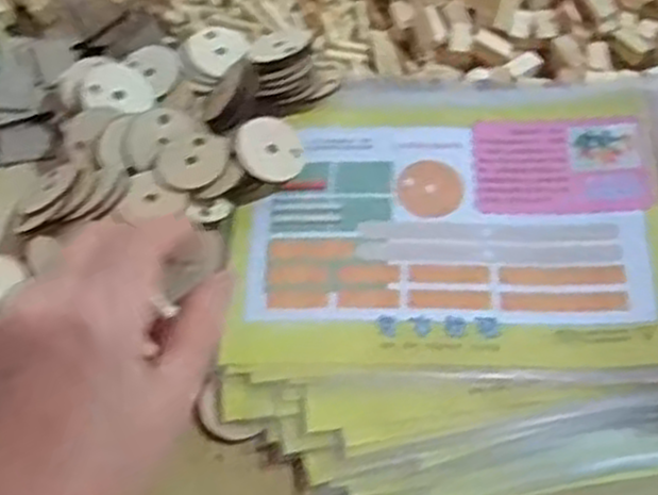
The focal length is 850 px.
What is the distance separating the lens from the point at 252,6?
48.2 centimetres

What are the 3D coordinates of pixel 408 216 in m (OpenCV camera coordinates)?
(0.039, -0.015, 0.413)

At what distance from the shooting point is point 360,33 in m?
0.480

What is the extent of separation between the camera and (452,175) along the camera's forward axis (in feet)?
1.387

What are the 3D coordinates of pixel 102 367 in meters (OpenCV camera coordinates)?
(-0.075, 0.040, 0.284)

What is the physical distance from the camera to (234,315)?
38.9cm

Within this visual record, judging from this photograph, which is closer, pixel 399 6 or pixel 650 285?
pixel 650 285

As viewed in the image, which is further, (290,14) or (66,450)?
(290,14)

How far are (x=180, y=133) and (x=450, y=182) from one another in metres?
0.136

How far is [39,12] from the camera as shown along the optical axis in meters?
0.477

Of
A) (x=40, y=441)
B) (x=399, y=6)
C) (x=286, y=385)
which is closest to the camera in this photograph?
(x=40, y=441)

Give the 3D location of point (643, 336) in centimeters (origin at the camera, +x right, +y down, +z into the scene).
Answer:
(14.0, 4.0, 37.1)

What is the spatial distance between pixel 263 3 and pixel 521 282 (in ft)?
0.708

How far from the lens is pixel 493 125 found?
436mm

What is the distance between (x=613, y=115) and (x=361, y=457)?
0.707 ft

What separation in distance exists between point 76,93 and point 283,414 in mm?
191

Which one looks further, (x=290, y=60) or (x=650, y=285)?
(x=290, y=60)

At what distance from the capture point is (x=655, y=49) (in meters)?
0.476

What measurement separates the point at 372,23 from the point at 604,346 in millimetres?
231

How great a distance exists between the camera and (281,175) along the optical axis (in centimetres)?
42.0

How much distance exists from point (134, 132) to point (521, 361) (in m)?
0.214

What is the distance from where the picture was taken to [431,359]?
375mm

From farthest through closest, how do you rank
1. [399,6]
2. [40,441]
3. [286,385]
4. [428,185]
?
[399,6]
[428,185]
[286,385]
[40,441]
